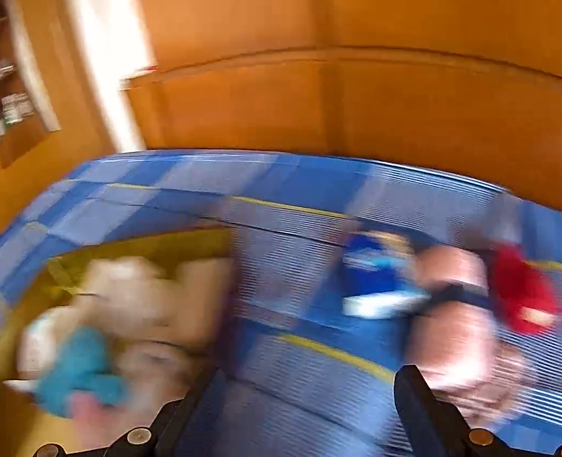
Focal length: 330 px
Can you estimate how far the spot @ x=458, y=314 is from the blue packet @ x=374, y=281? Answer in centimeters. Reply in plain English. I'd say 7.0 cm.
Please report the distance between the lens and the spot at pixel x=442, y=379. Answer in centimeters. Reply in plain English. 16.8 cm, roughly.
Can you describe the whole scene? A blurry view shows a surface covered in blue and grey checked fabric with yellow lines, in front of an orange-brown panel. An open yellowish box on the left holds what look like soft toys in white, teal and pink, and a few items, including a blue and white one, a pinkish one and a red one, lie on the fabric to the right. Two dark gripper fingers reach in from the bottom edge.
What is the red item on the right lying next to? It is next to a pinkish rounded item with a dark band around it.
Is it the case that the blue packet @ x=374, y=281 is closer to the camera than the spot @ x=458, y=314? no
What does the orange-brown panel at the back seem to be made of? It seems to be made of wood.
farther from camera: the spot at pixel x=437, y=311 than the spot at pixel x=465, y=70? no
